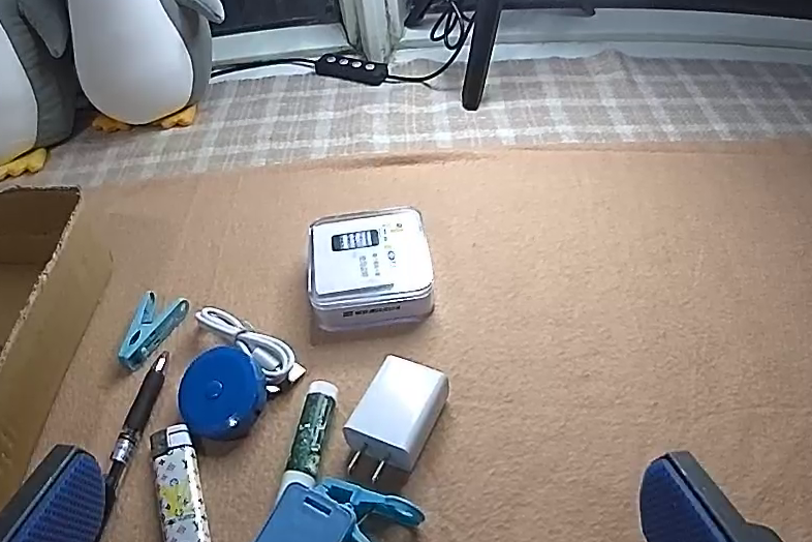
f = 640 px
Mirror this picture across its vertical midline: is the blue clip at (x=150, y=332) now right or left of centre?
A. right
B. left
A
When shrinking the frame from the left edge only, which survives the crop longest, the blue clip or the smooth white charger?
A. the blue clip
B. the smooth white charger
B
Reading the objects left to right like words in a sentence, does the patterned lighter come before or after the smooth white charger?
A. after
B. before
B
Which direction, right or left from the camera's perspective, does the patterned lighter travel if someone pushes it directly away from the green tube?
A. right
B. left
B
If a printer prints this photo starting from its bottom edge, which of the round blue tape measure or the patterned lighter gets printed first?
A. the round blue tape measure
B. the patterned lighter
B
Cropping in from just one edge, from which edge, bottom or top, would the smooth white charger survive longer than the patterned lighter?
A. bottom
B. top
A
